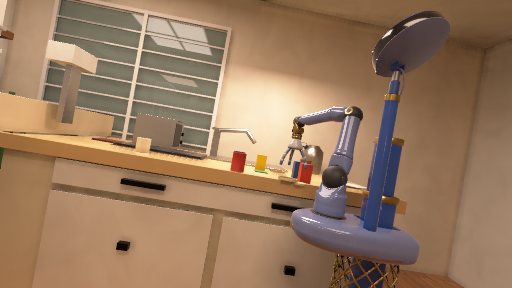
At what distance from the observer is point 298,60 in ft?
9.637

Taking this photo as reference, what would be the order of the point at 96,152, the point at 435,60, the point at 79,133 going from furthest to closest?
the point at 435,60 > the point at 79,133 > the point at 96,152

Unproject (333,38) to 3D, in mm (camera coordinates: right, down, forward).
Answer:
(866, -1179, 2961)

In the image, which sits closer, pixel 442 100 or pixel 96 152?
pixel 96 152

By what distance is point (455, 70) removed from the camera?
120.18 inches

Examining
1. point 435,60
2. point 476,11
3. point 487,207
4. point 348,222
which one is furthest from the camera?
point 435,60

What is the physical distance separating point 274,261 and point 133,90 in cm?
225.6

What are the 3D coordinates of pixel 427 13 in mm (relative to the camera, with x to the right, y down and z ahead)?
(600, -457, 927)

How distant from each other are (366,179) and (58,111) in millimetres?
2916

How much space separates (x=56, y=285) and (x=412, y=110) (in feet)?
11.424

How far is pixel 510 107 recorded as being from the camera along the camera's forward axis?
2674 millimetres

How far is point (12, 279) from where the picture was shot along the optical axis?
4.868 ft

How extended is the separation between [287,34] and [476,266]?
3.140m

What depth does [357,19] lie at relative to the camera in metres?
2.948

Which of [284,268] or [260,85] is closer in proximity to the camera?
[284,268]

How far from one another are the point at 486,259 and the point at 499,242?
230 mm

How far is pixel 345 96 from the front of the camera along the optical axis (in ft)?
9.750

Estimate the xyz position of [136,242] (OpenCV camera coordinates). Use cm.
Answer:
(-67.5, 55.6, 149.7)

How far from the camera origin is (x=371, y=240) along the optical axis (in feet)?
3.284

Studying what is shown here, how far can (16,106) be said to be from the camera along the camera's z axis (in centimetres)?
154.7

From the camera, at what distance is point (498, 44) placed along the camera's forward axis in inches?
115.38

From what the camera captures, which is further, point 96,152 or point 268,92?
point 268,92

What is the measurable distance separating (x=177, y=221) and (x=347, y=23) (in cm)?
274.2
